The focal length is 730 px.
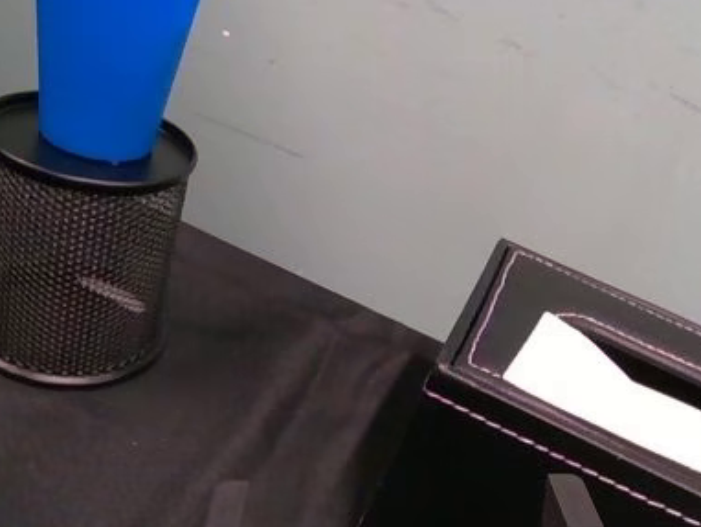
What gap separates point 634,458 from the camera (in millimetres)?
218

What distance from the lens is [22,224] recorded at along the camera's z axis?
0.26m

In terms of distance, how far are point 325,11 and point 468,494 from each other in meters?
0.54

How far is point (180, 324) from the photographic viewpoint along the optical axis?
363mm

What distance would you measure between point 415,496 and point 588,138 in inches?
18.91

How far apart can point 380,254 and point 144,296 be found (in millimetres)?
469

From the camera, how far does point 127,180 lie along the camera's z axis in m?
0.26

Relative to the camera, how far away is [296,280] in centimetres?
43.6

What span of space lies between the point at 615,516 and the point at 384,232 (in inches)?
21.01

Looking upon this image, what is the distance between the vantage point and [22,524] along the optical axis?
0.24 meters

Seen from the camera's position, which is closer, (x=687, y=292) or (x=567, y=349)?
(x=567, y=349)

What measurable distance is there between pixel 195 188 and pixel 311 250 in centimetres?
14.5

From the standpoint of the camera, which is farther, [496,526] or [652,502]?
[496,526]

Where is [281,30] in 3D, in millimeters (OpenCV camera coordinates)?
(-66, -224, 693)

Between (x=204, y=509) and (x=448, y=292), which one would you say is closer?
(x=204, y=509)

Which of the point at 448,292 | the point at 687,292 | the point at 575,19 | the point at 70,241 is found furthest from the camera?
the point at 448,292

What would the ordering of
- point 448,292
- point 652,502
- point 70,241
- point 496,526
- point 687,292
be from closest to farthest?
1. point 652,502
2. point 496,526
3. point 70,241
4. point 687,292
5. point 448,292

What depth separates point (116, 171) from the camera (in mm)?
270

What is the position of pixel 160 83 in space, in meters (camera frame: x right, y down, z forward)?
(-0.071, -0.068, 0.270)

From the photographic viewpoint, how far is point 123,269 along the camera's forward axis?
0.28 m

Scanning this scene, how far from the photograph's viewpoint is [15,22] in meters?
0.78

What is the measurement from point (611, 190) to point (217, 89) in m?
0.40

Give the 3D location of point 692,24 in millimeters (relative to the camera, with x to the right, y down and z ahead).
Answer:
(279, -195, 587)
